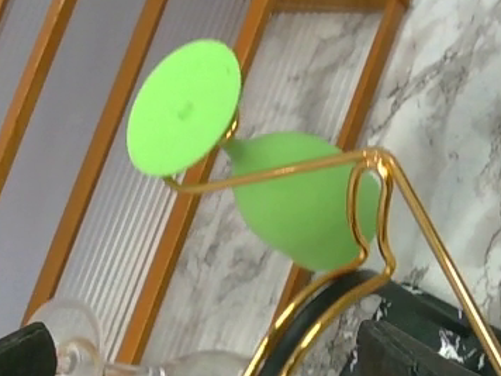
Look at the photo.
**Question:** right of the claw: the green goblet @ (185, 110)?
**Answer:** No.

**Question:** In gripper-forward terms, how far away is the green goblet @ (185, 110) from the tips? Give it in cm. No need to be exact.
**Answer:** 16 cm.

